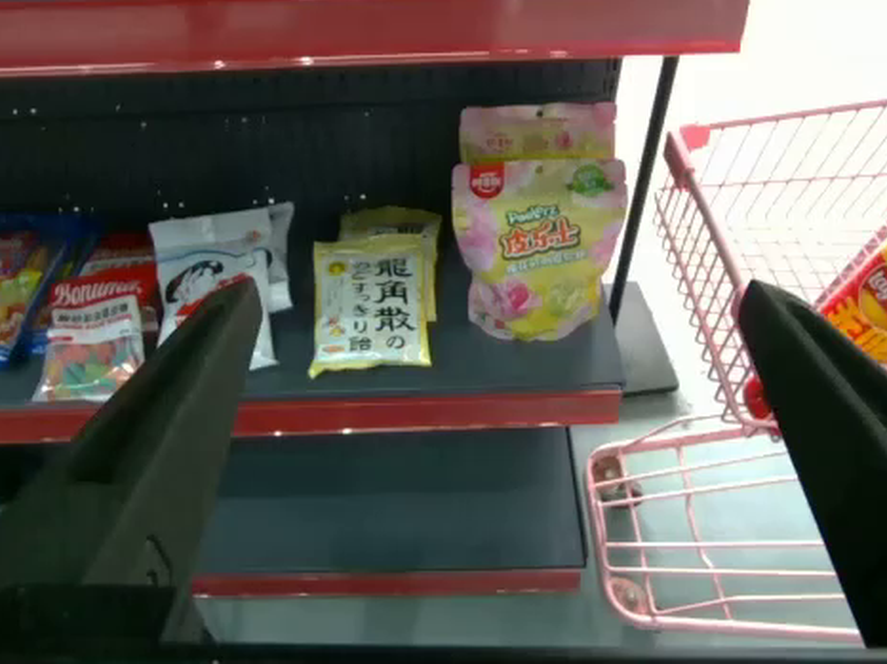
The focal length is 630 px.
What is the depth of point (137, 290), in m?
0.698
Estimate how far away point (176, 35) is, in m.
0.351
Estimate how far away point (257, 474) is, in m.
1.026
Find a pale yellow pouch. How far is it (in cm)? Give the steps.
Pixel: (372, 333)
Endpoints: (316, 308), (423, 302)
Apparent size = √((423 − 316)² + (308 − 302)²) = 107 px
True size ≈ 11.9 cm
Distance from the camera = focal length × true size / apparent size = 630 × 11.9 / 107 = 70.1 cm
